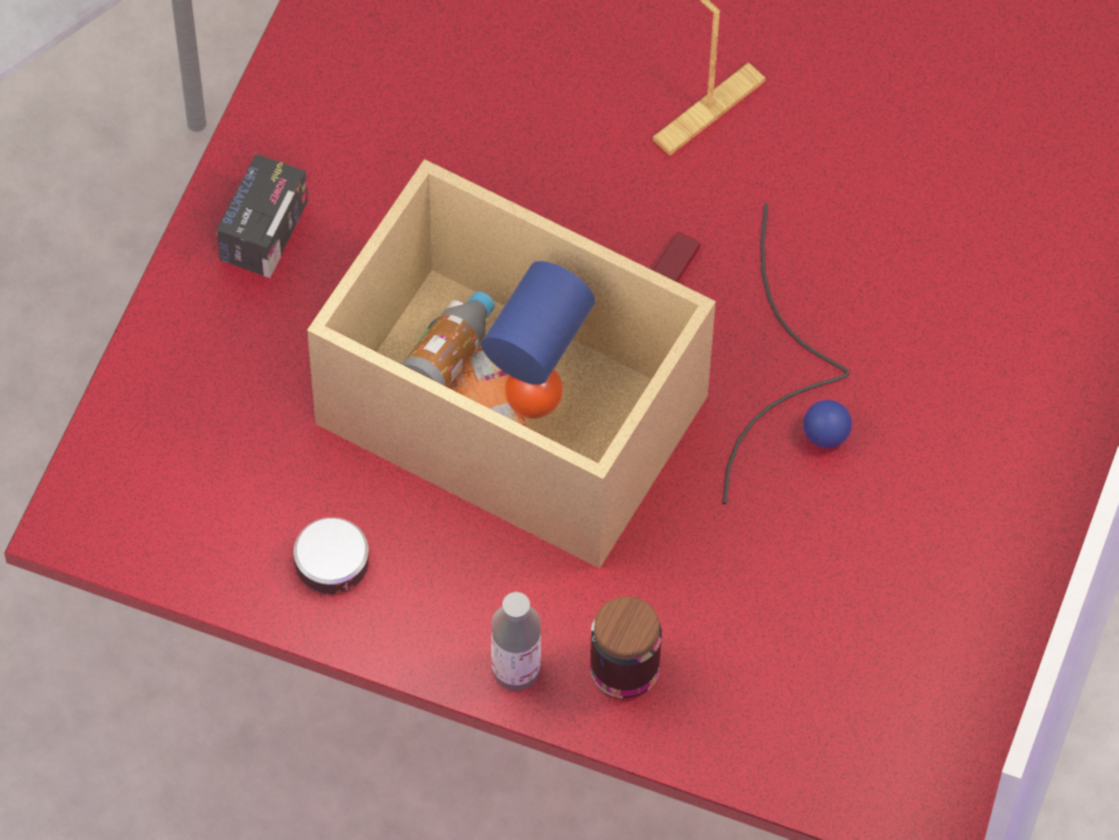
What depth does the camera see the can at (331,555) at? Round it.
Roughly 4.7m.
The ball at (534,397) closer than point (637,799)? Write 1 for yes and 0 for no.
1
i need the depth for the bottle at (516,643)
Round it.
Roughly 4.6m.
